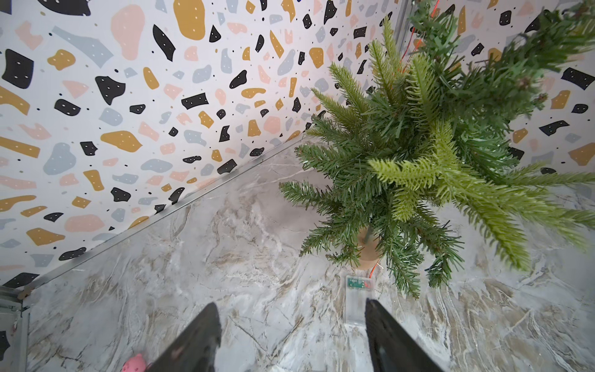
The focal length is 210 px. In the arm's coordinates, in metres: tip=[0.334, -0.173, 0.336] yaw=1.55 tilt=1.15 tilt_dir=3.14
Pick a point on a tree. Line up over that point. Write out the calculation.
Tree: at (414, 151)
Spot straight below the gripper: (304, 358)
Gap right in the picture ~ 0.099 m
Gap up in the picture ~ 0.112 m
Picture right, in the arm's axes = (cos(yaw), sin(yaw)) = (cos(1.55), sin(1.55)) = (0.021, 1.000)
Picture up, in the arm's axes = (-sin(yaw), cos(yaw)) = (-1.000, 0.021)
Move = gap right * picture right + gap up * picture up = 0.099 * (0.021, 1.000) + 0.112 * (-1.000, 0.021) = (-0.110, 0.101) m
Goal = tip + move = (0.334, -0.173) + (-0.110, 0.101) = (0.224, -0.072) m
Distance to move = sqrt((-0.110)**2 + 0.101**2) = 0.149 m
Lined up already (within 0.02 m)? 0.149 >= 0.02, so no
